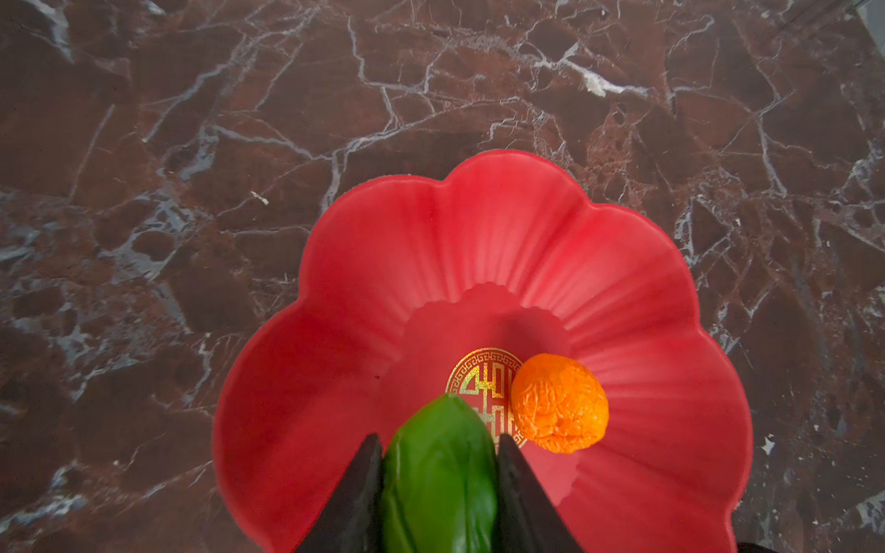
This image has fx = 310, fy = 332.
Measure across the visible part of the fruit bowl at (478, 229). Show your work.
Real size ≈ 24.6 cm
Edge pixels: (242, 351), (722, 351)
Size in pixels = 722 - 242 = 480 px
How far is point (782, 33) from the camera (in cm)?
34.5
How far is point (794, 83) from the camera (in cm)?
33.0
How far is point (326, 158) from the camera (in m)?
0.20
